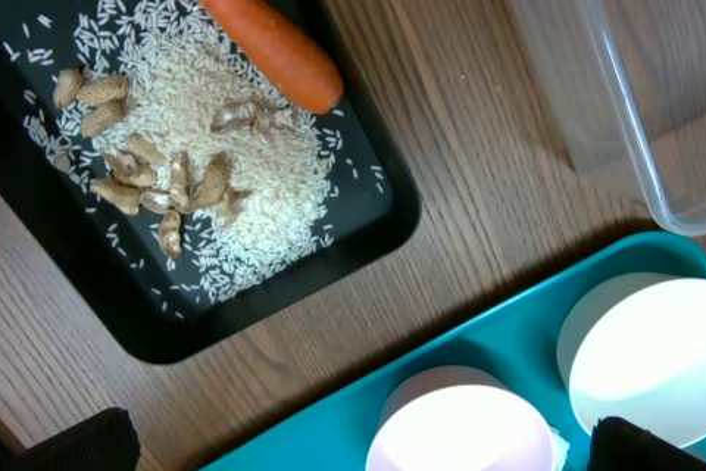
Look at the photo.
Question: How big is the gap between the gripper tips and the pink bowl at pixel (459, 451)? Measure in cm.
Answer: 28.1 centimeters

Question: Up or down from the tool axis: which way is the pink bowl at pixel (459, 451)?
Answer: down

